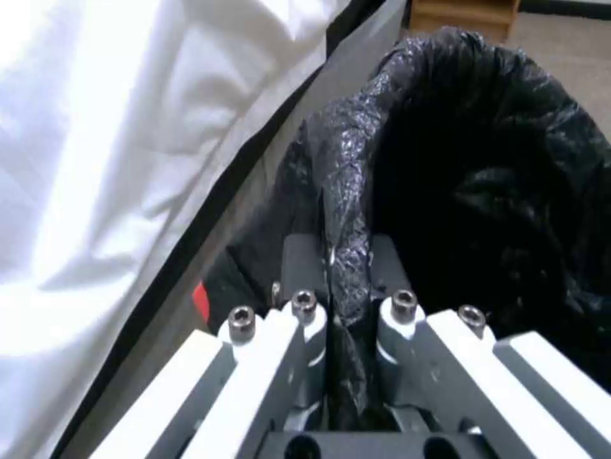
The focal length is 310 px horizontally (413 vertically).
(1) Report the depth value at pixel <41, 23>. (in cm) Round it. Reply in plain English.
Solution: Close to 17 centimeters.
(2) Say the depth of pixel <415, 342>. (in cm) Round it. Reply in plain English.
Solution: 8 centimeters from the camera.
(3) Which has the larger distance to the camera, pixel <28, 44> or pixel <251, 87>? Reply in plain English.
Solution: Pixel <251, 87> lies farther out.
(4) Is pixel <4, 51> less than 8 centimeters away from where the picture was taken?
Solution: No.
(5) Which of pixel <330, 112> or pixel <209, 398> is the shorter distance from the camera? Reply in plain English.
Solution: Pixel <209, 398> is nearer.
